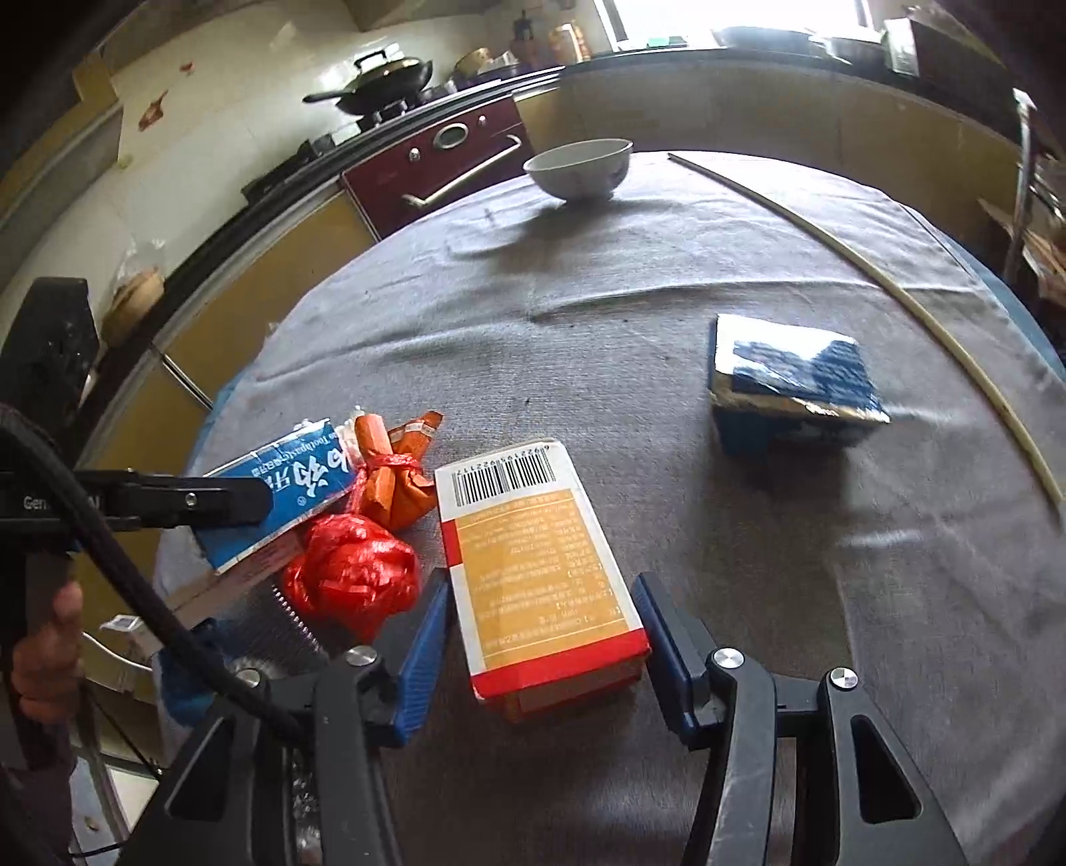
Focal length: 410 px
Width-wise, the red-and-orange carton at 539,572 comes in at 4.4 cm.
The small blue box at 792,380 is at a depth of 12.6 cm.
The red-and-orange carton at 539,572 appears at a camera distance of 10.5 cm.
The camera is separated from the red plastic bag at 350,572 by 14.0 cm.
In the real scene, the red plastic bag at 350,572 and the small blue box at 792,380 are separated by 17.9 cm, point to point.
